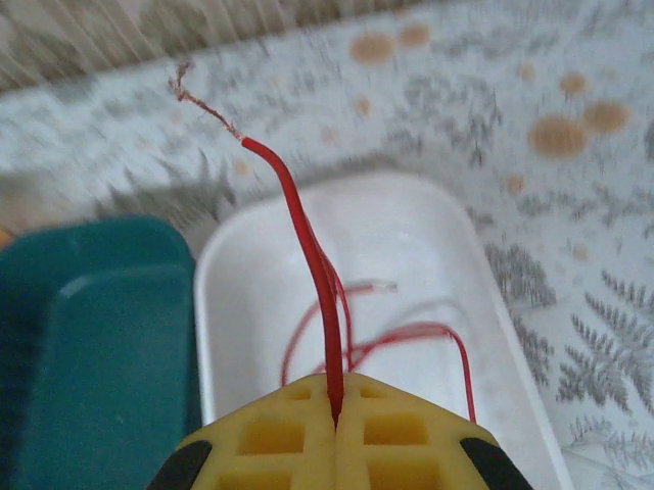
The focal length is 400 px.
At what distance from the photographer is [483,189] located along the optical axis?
29.8 cm

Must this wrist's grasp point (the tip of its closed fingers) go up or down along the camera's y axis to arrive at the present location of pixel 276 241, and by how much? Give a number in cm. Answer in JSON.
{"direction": "up", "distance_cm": 3.8}

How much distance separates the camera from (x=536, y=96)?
32.0cm

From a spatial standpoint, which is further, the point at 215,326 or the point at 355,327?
the point at 355,327

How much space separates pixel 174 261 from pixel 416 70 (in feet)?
0.853

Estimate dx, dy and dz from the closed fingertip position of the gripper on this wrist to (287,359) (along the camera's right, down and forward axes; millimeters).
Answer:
(-30, 42, 177)

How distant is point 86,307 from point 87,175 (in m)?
0.132

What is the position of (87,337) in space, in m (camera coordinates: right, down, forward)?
(-0.185, 0.071, 0.301)

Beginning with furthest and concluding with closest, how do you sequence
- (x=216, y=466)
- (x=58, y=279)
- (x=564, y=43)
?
(x=564, y=43)
(x=58, y=279)
(x=216, y=466)

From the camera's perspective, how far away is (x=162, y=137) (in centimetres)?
36.8

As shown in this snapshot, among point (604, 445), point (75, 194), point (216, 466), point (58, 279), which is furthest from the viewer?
point (75, 194)

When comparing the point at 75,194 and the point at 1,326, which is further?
the point at 75,194

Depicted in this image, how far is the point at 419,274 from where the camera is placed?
0.907 feet

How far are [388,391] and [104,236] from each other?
25.7 cm

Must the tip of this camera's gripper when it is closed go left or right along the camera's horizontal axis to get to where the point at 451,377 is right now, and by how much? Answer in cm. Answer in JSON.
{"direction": "right", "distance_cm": 7.5}

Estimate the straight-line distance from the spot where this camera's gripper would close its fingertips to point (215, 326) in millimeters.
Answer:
157

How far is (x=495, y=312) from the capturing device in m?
0.201

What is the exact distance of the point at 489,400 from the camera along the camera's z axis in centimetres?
24.3

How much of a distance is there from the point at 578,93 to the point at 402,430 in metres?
0.343

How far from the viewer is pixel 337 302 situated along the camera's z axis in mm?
280

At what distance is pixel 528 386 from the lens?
186 mm

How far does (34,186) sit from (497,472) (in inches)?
17.55

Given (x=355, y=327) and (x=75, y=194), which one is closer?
(x=355, y=327)

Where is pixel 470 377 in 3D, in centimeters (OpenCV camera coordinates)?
(8.8, 8.3, 24.9)

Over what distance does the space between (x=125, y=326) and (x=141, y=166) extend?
146 millimetres

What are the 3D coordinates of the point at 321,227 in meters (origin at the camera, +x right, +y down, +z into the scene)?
(-0.006, -0.012, 0.279)

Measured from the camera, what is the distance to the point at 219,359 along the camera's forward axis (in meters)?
0.229
